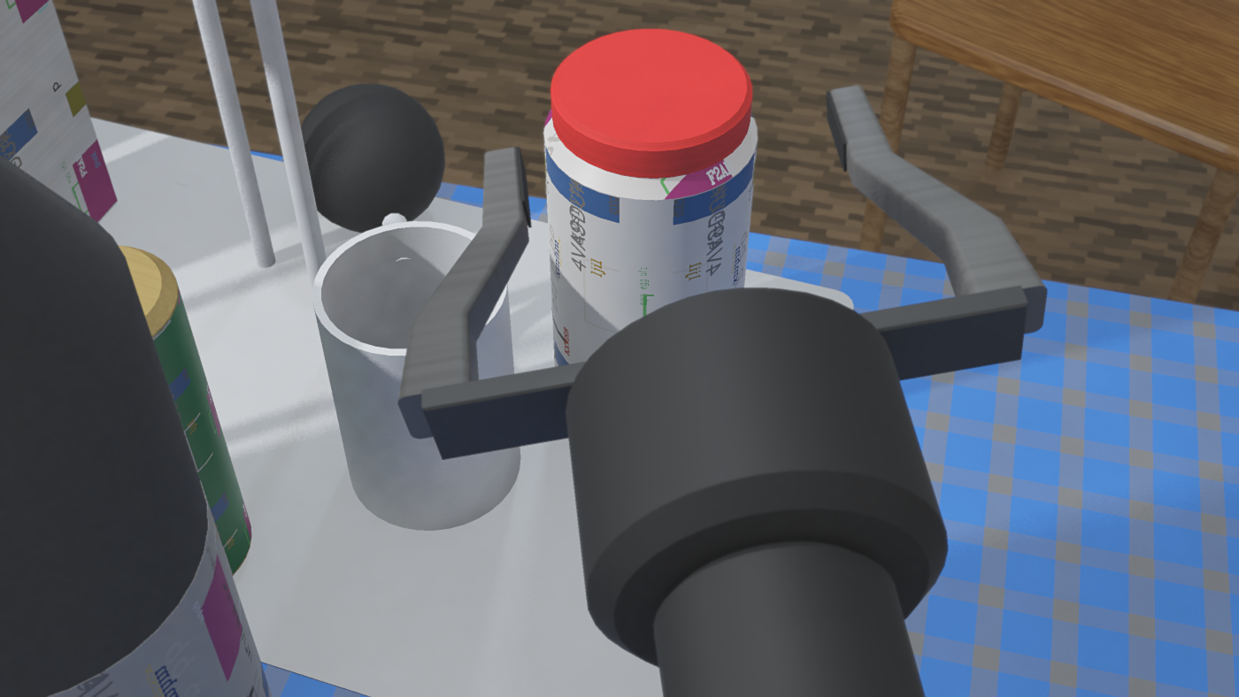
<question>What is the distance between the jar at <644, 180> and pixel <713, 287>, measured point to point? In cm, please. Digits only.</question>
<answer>6</answer>
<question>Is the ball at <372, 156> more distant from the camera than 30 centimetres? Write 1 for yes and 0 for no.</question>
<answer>1</answer>
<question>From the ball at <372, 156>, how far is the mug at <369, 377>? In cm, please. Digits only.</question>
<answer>16</answer>
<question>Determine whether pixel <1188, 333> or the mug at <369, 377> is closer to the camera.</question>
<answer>mug at <369, 377></answer>
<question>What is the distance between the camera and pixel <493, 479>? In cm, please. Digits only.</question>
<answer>54</answer>
